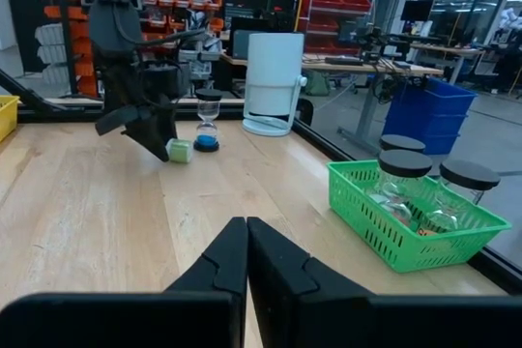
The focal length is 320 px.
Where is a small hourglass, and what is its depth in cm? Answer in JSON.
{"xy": [209, 96], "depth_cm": 50.5}
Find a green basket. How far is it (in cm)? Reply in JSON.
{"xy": [411, 251], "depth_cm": 28.8}
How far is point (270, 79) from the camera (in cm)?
58.6
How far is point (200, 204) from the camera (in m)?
0.396
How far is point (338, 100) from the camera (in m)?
3.857
